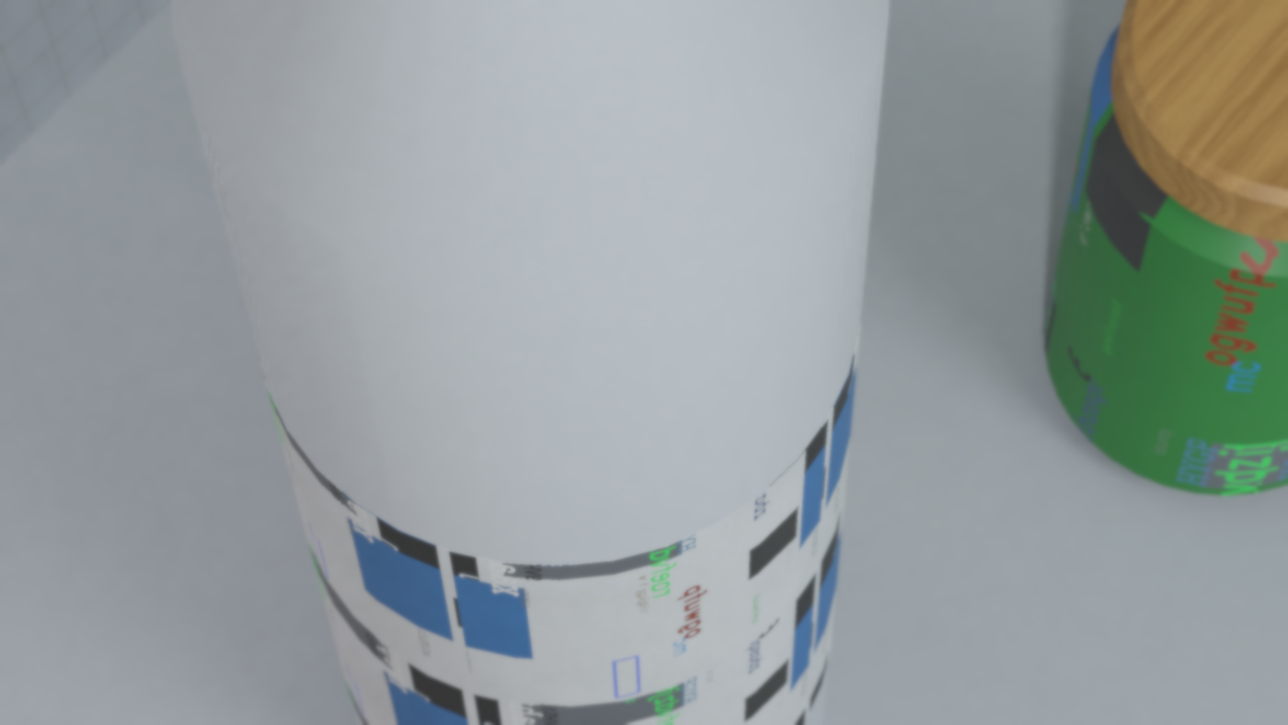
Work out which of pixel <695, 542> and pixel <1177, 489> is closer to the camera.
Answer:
Pixel <695, 542> is closer.
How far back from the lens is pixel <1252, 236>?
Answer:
Depth: 51.3 cm.
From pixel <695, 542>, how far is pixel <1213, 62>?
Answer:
Just about 14.5 cm.
